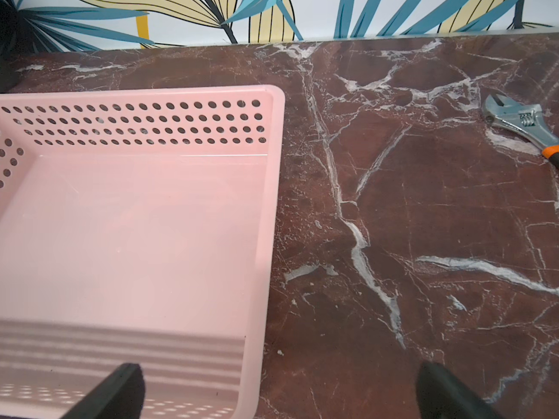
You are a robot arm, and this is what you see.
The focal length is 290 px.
Operator: Estimate how far from the lens point (209, 260) is. Report lengths in inches. Use a full sentence.
Robot: The depth of point (209, 260) is 11.1 in.
Operator: Point (53, 332) is how far from the camera? Report lengths in inches. Use a full sentence.
Robot: The camera sees point (53, 332) at a depth of 10.3 in.
Operator: which one closer to camera, point (509, 71) or point (4, 44)? Use a full sentence.
Robot: Measured from the camera, the closer of point (509, 71) and point (4, 44) is point (509, 71).
Operator: Nearer to camera: point (355, 374), or point (192, 140)? Use a full sentence.
Robot: Of point (355, 374) and point (192, 140), nearest the camera position is point (355, 374).
Operator: Estimate the true distance between point (209, 260) and point (4, 44). Report lengths in inches. Tell me briefly.
Robot: Straight-line distance, point (209, 260) to point (4, 44): 22.9 in.
Operator: Looking at this photo, what's the depth of point (428, 397)? Report lengths in inches. Use a full sentence.
Robot: Looking through the camera, point (428, 397) is about 3.5 in away.
Operator: Measure how far point (509, 71) and point (428, 397) are from each other. Report lengths in inches. Use a full sentence.
Robot: In the real scene, point (509, 71) and point (428, 397) are separated by 17.2 in, point to point.
